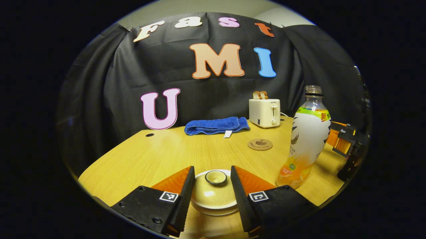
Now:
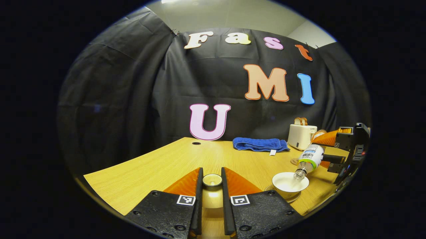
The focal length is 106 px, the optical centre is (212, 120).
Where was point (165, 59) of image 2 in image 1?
[114, 56]
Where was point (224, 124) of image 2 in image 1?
[176, 109]
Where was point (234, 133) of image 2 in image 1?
[189, 117]
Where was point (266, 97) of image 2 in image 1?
[217, 74]
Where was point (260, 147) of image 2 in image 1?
[212, 129]
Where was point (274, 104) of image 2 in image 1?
[228, 80]
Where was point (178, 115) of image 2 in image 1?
[131, 109]
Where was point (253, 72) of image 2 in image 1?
[200, 50]
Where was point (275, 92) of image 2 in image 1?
[227, 67]
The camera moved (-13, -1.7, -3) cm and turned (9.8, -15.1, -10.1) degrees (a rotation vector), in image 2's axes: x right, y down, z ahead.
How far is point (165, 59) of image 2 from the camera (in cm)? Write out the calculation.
Match in image 1: (114, 56)
Lens distortion: too large to triangulate
Depth ≈ 70.6 cm
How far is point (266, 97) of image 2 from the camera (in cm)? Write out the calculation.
Match in image 1: (217, 74)
Lens distortion: too large to triangulate
Depth ≈ 65.6 cm
